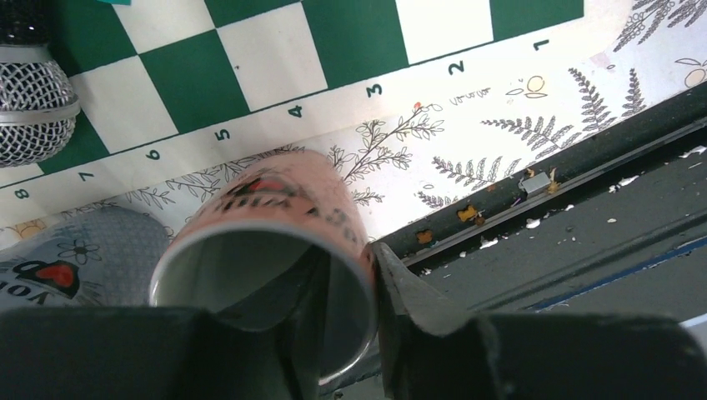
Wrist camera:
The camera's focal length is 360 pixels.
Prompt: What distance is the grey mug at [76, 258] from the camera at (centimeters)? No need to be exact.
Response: 13 cm

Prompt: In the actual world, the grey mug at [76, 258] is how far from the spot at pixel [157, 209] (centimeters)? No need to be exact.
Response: 6 cm

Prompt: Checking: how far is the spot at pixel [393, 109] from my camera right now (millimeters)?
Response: 166 mm

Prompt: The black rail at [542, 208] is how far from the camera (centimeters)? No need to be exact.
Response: 20 cm

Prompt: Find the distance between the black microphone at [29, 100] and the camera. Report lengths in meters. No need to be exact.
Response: 0.13 m

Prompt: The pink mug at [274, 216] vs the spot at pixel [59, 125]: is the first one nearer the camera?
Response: Yes

